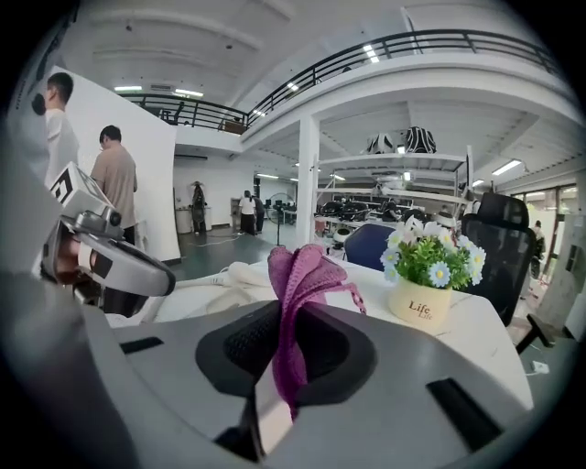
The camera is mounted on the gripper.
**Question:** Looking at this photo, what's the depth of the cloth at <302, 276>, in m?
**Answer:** 0.099 m

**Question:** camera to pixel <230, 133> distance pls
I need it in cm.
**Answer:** 320.1 cm

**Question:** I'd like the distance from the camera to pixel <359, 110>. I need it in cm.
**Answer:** 167.2 cm

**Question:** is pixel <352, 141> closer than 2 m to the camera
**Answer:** nope

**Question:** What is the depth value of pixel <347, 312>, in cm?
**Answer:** 7.6 cm

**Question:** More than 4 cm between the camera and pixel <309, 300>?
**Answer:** yep

